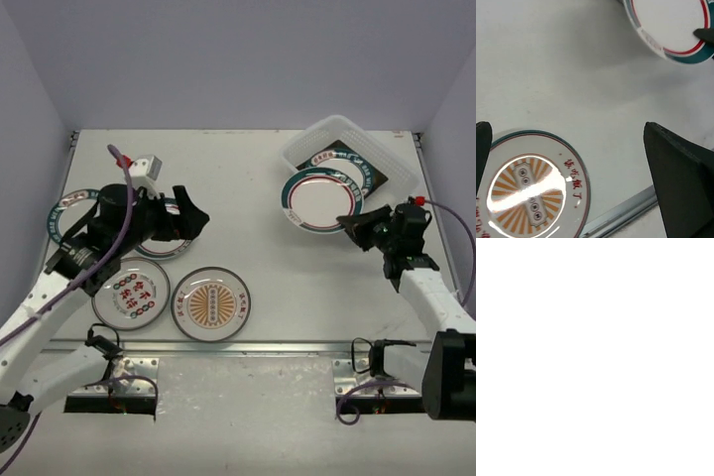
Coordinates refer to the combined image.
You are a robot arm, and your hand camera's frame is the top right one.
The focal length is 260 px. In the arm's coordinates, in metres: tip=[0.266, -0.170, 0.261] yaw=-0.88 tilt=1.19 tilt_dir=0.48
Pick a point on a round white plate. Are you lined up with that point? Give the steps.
Round white plate: pixel (672, 1)
Spot straight below the gripper: (492, 149)
Error right in the picture ≈ 0.236 m
Error up in the picture ≈ 0.232 m
Picture right, in the arm's axes = (cos(yaw), sin(yaw)) = (cos(-0.88), sin(-0.88)) = (0.637, -0.771)
Picture up, in the arm's axes = (-sin(yaw), cos(yaw)) = (0.771, 0.637)
Move = error right × picture right + error up × picture up = 0.236 × (0.637, -0.771) + 0.232 × (0.771, 0.637) = (0.329, -0.034) m
Goal = tip + move = (0.266, -0.170) + (0.329, -0.034) = (0.595, -0.204) m
Length of the move = √(0.329² + (-0.034)²) = 0.331 m
Lined up (within 0.02 m)? 0.331 ≥ 0.02, so no
